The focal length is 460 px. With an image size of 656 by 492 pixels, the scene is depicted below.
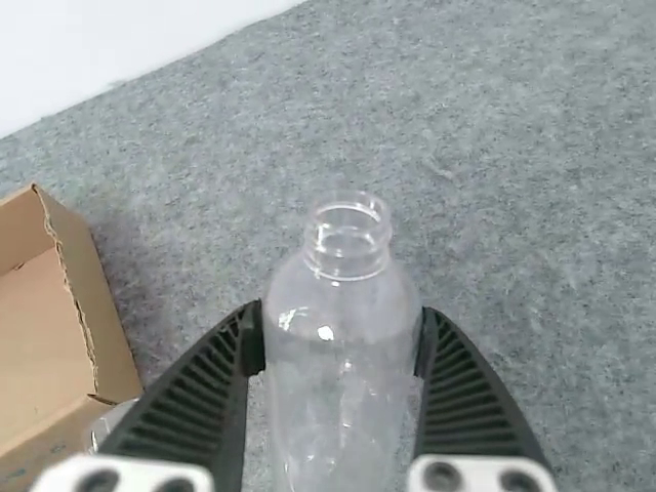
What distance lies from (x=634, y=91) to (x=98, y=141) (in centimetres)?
38.9

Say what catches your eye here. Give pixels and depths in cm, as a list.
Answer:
- held bottle (338, 359): 12.2 cm

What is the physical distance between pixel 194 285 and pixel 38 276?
12.2 cm

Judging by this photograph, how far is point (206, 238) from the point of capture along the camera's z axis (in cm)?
31.3

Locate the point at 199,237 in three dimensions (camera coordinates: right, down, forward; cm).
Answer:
(-9.4, -0.7, 31.5)

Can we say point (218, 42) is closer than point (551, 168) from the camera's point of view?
No

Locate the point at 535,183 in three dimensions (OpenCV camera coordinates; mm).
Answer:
(118, -38, 277)

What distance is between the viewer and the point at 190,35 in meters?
0.413

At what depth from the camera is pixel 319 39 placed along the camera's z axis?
376 mm

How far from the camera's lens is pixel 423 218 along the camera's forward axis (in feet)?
0.930

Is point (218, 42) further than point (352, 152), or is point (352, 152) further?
point (218, 42)

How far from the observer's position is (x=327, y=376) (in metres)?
0.125

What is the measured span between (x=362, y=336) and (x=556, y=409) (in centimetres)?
15.3

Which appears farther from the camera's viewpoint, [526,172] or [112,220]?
[112,220]

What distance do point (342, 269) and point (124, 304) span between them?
0.759ft

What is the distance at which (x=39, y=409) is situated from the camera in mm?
283

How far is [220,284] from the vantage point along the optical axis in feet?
0.970

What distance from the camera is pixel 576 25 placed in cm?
32.3
